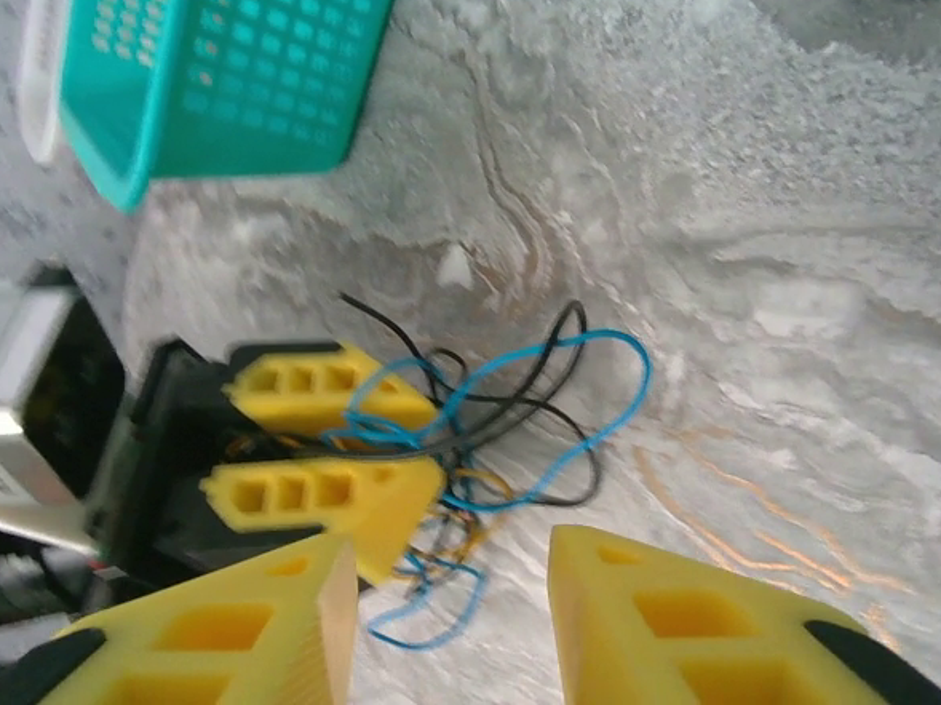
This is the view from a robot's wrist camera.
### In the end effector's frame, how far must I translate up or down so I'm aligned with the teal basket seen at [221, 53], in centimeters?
You'd move 6.3cm up.

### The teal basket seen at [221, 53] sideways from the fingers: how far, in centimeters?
Best guess: 9.0cm to the left.

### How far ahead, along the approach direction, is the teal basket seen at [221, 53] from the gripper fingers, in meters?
About 0.202m along the axis.

